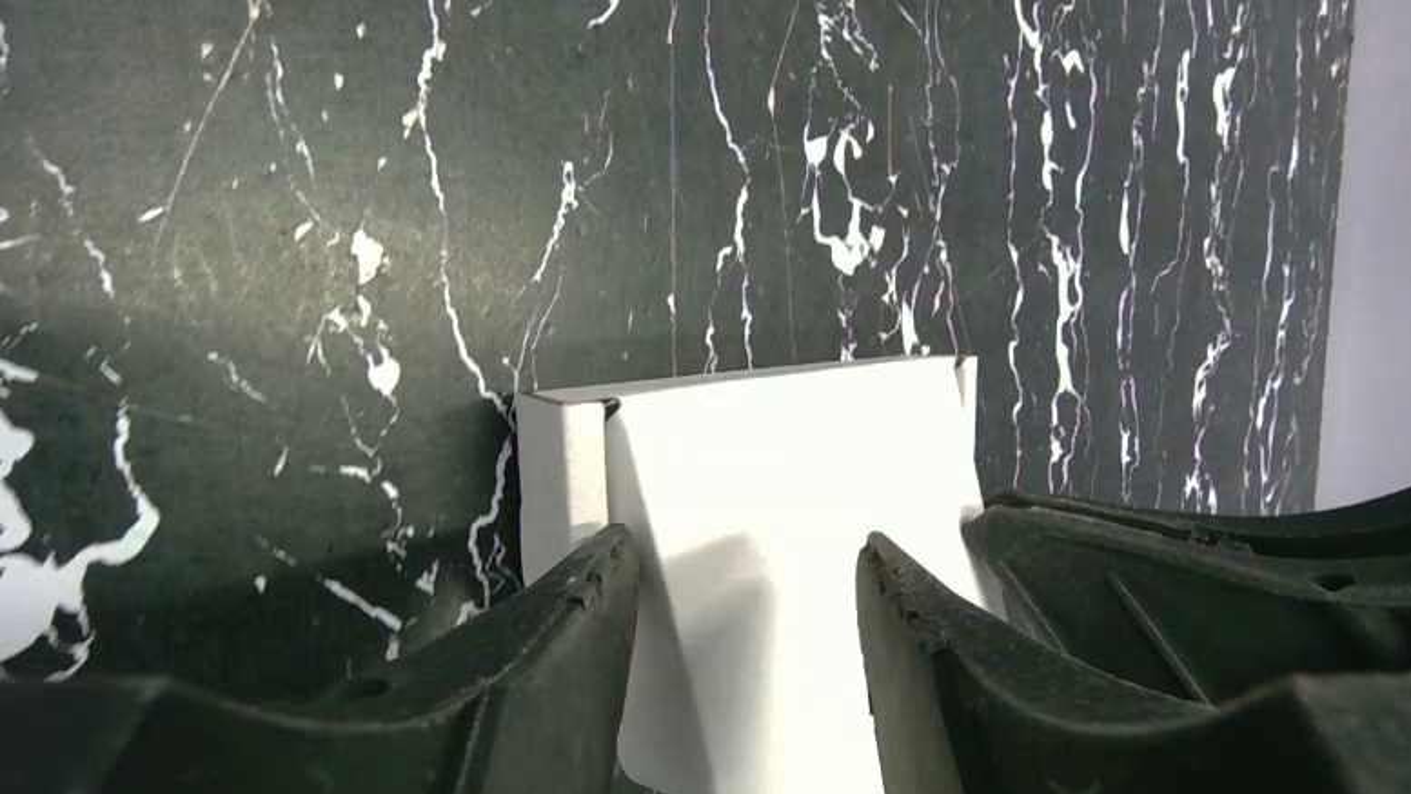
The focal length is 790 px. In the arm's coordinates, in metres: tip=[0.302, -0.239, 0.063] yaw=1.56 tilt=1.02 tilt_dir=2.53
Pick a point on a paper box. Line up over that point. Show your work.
Paper box: pixel (750, 467)
Where the gripper would land: (708, 528)
Gap right in the image ≈ 0.013 m
Gap up in the image ≈ 0.011 m
Image right, in the arm's axes = (cos(yaw), sin(yaw)) = (cos(1.56), sin(1.56)) = (0.011, 1.000)
Image up, in the arm's axes = (-sin(yaw), cos(yaw)) = (-1.000, 0.011)
Move = gap right * image right + gap up * image up = 0.013 * (0.011, 1.000) + 0.011 * (-1.000, 0.011) = (-0.011, 0.013) m
New position = tip + move = (0.302, -0.239) + (-0.011, 0.013) = (0.291, -0.226) m
Length of the move = sqrt((-0.011)^2 + 0.013^2) = 0.017 m
Lined up before moving (within 0.02 m)? 0.017 < 0.02, so yes
